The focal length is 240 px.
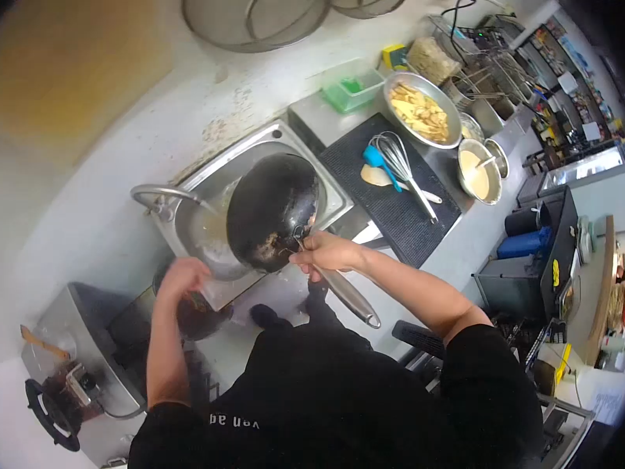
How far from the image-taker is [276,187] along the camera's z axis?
0.445 meters

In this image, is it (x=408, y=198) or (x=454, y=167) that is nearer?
(x=408, y=198)

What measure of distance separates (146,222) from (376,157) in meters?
0.703

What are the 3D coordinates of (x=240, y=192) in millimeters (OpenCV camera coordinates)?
(-156, -94, 506)

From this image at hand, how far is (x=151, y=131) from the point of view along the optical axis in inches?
14.12

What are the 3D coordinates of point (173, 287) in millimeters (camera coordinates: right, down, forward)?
(-258, 99, 388)

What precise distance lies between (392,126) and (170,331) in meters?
0.812

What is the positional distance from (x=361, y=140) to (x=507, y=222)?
2.063 metres

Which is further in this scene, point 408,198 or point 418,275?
point 408,198

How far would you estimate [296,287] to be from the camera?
1.361 metres

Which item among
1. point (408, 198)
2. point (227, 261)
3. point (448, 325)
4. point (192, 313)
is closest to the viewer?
point (448, 325)

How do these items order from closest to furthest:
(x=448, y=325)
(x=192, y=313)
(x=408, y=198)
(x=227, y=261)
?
(x=448, y=325) < (x=408, y=198) < (x=227, y=261) < (x=192, y=313)

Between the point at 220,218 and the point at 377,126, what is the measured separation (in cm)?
57.2

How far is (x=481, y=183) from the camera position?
0.674 metres

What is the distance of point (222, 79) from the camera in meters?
0.372

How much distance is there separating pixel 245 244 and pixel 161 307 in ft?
0.714

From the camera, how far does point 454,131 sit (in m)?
0.670

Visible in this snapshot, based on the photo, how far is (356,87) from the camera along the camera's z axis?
2.262 feet

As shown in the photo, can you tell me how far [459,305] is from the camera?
299mm

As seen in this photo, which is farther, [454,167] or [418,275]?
[454,167]

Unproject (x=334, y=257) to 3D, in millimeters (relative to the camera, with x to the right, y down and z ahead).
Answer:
(35, 36, 376)

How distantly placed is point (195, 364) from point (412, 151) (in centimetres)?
132.2

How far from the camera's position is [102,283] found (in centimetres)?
53.9
